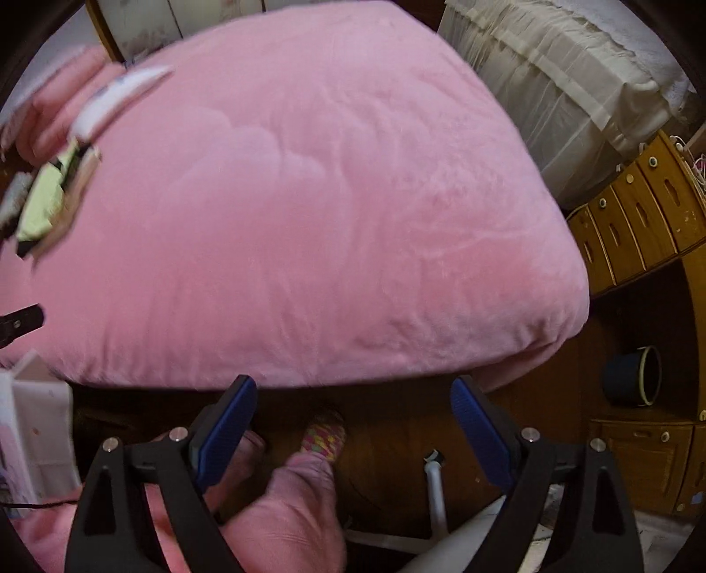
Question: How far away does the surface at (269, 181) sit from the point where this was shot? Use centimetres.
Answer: 34.0

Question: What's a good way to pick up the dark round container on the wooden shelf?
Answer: Grip it gently by the rim

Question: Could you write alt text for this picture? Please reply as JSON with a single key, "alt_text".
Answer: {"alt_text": "A bedroom seen from above a gripper, with a large bed under a plush pink cover, folded items at its left and wooden drawers at its right."}

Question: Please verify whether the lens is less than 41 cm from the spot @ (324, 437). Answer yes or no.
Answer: No.

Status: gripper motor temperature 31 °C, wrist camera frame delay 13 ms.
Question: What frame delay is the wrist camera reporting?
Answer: 13 ms

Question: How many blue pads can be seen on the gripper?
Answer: Two

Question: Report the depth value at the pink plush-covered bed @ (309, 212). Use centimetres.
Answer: 32.3

